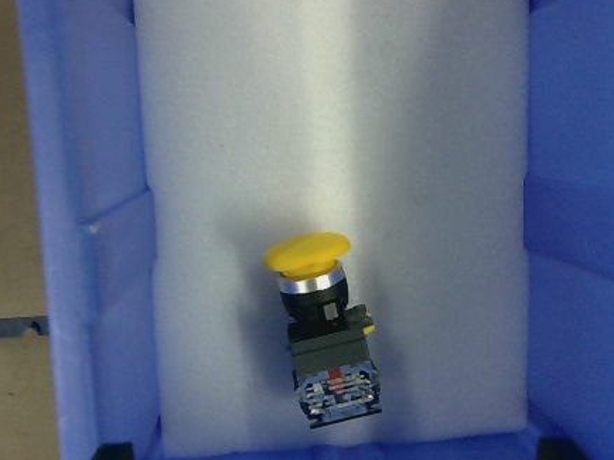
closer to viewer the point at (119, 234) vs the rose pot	no rose pot visible
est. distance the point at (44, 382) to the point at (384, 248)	187 millimeters
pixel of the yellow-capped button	(323, 326)
